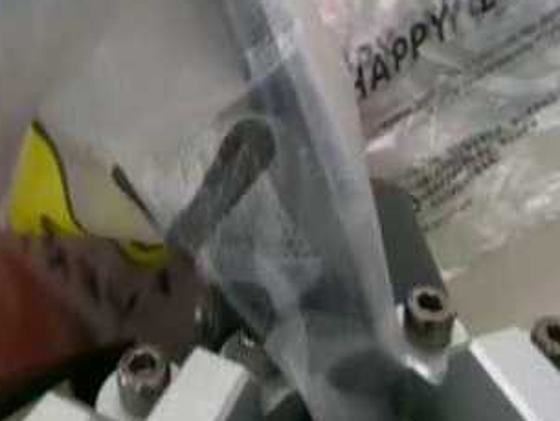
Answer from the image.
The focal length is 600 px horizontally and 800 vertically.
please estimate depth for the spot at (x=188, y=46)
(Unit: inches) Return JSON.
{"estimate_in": 3.8}

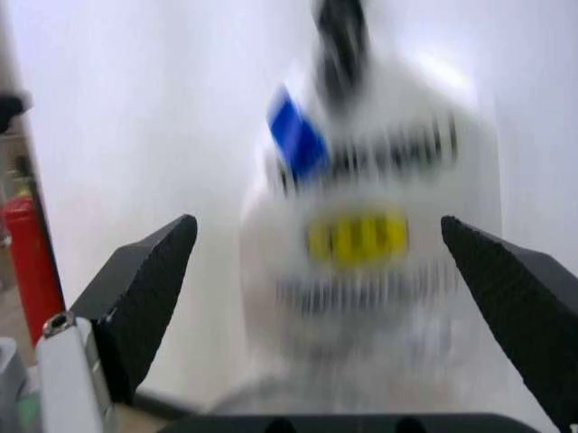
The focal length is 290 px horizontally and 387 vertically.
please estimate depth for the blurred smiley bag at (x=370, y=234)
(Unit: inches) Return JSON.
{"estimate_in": 16.4}

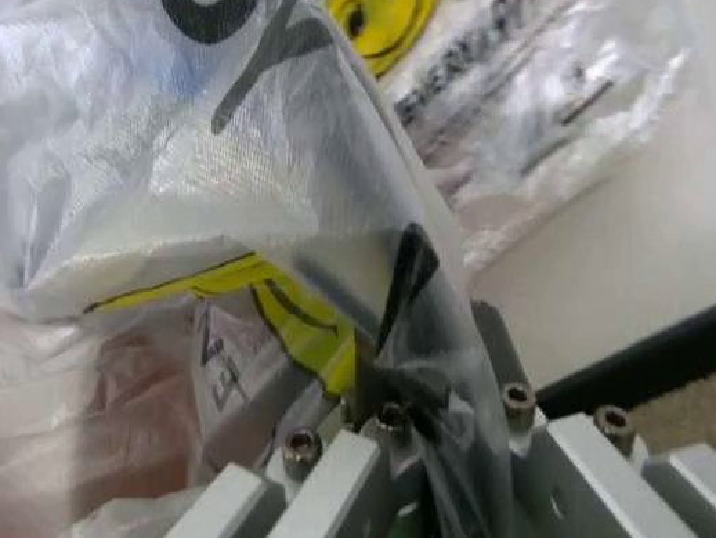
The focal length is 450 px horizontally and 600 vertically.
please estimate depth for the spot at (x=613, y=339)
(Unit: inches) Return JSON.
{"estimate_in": 15.7}

